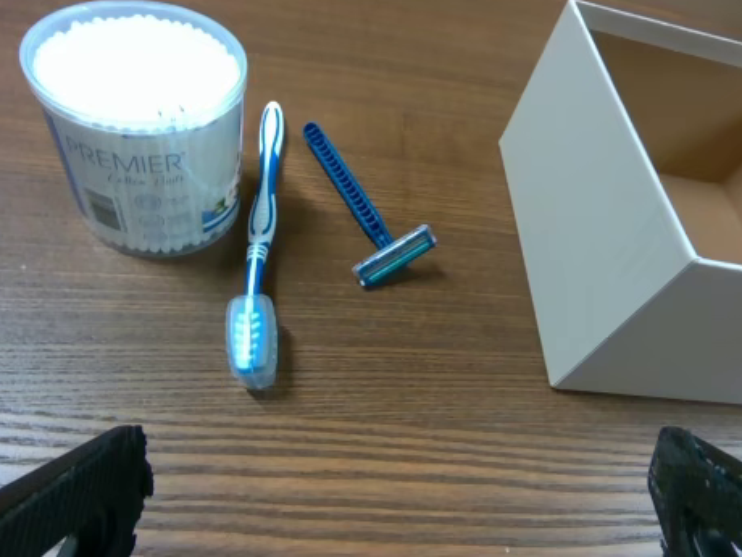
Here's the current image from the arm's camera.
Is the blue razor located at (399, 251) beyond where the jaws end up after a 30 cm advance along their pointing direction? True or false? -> false
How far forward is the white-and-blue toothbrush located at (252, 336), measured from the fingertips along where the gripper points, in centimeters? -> around 10.4 cm
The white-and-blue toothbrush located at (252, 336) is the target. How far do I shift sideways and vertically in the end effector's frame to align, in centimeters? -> 5.9 cm to the left and 4.4 cm down
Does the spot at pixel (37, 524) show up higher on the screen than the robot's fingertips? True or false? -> false
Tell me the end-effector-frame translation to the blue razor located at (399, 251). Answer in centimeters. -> 0.2 cm to the left, 3.5 cm down and 16.8 cm forward
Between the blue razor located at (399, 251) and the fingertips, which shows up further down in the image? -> the fingertips
